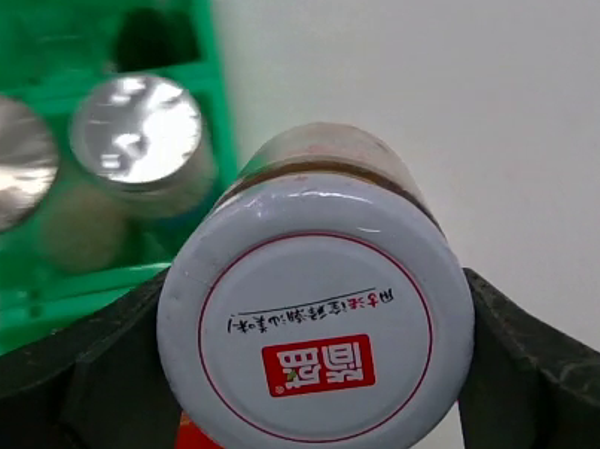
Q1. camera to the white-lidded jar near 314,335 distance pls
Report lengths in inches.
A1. The camera is 4.3in from the white-lidded jar near 314,335.

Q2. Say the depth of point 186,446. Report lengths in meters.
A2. Around 0.285m.

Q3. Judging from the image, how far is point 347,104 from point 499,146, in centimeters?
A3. I'd say 12.3cm.

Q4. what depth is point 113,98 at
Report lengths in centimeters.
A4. Around 28.4cm.

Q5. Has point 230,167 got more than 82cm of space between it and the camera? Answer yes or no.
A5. No.

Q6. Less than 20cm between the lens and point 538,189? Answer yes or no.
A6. No.

